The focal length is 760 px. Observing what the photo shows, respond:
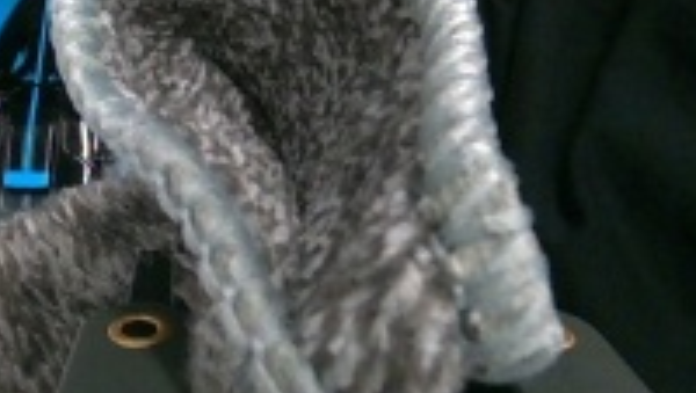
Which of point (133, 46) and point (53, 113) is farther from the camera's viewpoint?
point (53, 113)

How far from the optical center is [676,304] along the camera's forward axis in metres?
0.31

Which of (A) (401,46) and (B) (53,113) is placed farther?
(B) (53,113)

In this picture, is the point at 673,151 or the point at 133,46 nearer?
the point at 133,46

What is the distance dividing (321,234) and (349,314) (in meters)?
0.01

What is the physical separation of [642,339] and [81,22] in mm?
270

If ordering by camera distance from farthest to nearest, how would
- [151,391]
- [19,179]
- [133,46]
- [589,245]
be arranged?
[589,245], [19,179], [133,46], [151,391]

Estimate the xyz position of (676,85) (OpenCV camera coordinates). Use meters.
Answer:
(0.135, -0.047, 0.339)

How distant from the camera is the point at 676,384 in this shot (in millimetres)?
296

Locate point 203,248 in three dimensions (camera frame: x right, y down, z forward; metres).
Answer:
(-0.014, 0.005, 0.072)

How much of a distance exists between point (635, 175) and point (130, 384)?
11.52 inches

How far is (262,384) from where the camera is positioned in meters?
0.07

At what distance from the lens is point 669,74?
342 millimetres

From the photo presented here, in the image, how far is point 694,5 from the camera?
1.147 ft

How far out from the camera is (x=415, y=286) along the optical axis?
70 mm

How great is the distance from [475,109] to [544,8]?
0.34 m

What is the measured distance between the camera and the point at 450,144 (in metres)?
0.07

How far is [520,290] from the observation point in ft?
0.23

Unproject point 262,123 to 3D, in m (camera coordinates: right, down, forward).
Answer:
(-0.011, -0.009, 0.096)

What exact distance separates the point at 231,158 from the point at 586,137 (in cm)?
27.6

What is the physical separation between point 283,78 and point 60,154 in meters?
0.14

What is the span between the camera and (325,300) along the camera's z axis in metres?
0.07

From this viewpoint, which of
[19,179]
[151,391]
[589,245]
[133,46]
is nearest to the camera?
[151,391]
